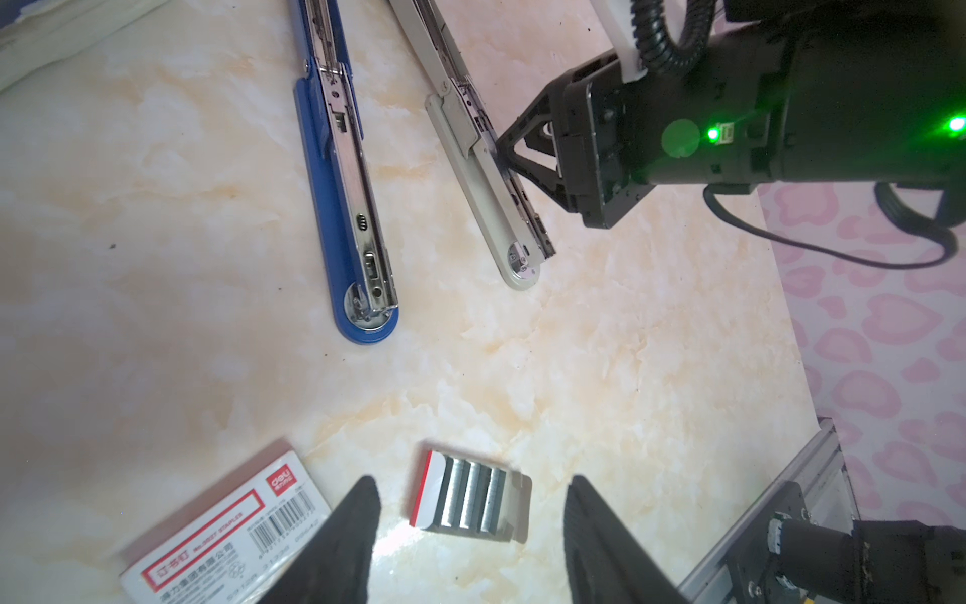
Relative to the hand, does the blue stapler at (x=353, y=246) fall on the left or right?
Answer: It's left for the blue stapler at (x=353, y=246).
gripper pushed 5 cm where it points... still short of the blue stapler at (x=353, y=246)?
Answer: yes
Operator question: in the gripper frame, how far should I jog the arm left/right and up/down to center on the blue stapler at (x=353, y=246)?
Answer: Shift 6.1 cm left and 3.0 cm up.
